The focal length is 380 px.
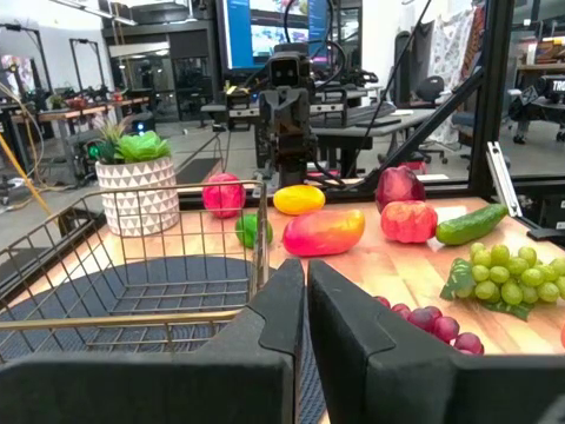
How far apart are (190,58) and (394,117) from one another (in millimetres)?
4798

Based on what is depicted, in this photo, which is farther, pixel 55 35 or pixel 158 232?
pixel 55 35

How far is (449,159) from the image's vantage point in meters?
4.32

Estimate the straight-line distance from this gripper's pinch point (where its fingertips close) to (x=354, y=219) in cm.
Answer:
43.7

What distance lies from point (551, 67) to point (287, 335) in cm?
561.7

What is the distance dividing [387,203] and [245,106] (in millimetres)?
273

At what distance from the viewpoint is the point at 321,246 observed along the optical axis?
1.713 ft

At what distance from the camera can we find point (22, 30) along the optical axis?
438.1 cm

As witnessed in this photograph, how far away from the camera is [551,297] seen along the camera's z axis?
0.38 meters

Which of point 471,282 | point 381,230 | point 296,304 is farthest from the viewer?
point 381,230

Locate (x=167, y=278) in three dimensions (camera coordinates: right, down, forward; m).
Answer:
(-0.151, 0.087, 0.494)

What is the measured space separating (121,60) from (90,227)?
17.823 feet

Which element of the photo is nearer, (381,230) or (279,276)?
(279,276)

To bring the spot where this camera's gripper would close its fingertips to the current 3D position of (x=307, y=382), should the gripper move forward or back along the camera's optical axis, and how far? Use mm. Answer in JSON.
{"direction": "forward", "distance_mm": 203}

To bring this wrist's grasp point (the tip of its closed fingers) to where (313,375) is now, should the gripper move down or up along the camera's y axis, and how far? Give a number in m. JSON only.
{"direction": "down", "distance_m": 0.118}

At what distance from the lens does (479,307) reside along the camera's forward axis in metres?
0.40

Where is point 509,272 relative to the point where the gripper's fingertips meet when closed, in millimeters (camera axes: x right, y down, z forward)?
(227, 42, 288)

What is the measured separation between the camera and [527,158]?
169.46 inches

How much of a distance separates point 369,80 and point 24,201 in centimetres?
384.8

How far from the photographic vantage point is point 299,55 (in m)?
0.58

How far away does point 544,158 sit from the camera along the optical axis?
4256 mm

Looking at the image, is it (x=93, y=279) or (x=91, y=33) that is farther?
(x=91, y=33)

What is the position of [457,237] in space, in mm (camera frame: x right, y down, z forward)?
(241, 35, 534)

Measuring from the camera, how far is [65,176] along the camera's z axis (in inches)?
173.14

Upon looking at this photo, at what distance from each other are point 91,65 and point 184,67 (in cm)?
126.6

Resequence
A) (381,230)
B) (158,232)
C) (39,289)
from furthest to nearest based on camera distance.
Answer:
(158,232) → (381,230) → (39,289)

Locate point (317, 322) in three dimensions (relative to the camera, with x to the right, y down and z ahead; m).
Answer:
(0.008, 0.027, 0.093)
